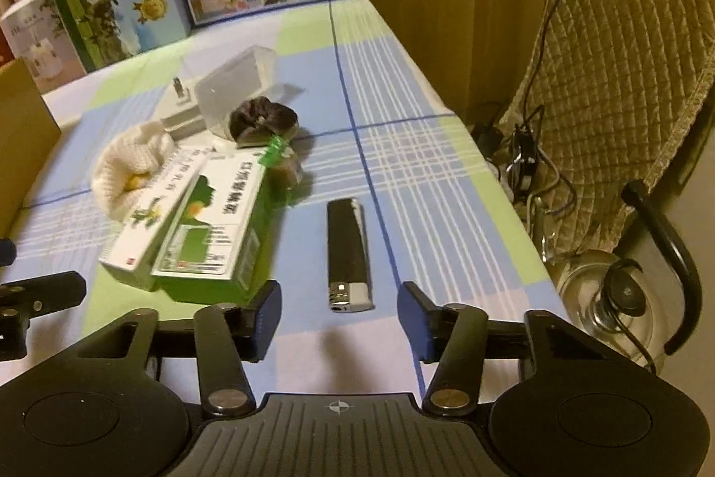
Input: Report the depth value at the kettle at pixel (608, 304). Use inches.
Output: Roughly 11.8 inches.
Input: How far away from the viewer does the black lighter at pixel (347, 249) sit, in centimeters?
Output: Roughly 23.4 centimeters.
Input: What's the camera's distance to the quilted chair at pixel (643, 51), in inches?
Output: Roughly 16.4 inches.
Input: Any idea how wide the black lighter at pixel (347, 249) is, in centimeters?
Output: Roughly 2.5 centimeters.
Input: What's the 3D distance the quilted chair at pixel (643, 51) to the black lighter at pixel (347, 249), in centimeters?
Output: Roughly 57.3 centimeters.
